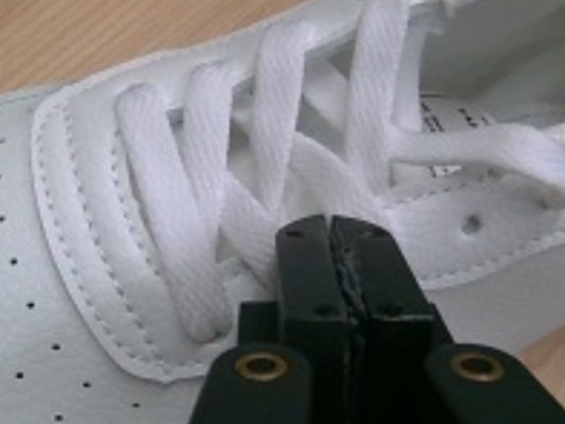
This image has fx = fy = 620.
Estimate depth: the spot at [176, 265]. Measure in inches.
approximately 3.8 in
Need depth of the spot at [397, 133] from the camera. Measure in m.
approximately 0.102 m
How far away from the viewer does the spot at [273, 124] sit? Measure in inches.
approximately 3.9 in
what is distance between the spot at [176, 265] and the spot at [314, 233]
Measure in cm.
approximately 2.2 cm
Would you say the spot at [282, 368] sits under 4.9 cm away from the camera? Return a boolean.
false
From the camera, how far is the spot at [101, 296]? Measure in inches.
approximately 3.8 in
